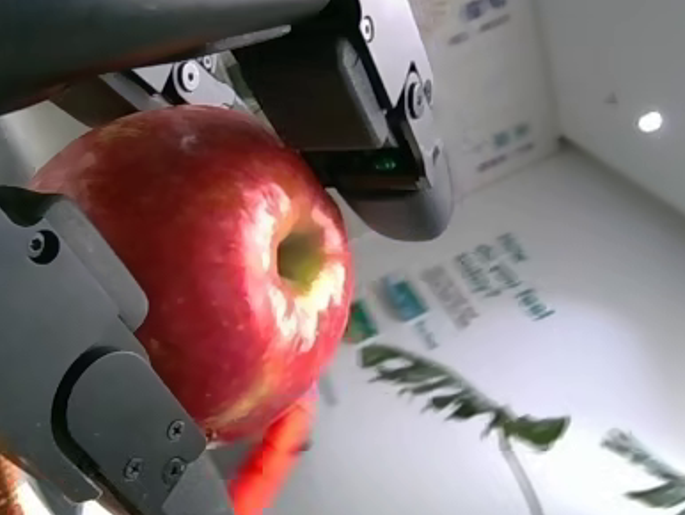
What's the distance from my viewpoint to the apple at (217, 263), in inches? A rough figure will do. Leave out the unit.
5
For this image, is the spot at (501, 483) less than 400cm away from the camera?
Yep
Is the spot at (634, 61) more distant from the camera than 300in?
Nope
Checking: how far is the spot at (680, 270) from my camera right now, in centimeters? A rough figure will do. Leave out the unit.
325
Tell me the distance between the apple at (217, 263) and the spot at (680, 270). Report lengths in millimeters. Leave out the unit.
3495
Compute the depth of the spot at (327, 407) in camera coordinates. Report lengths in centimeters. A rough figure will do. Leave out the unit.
336
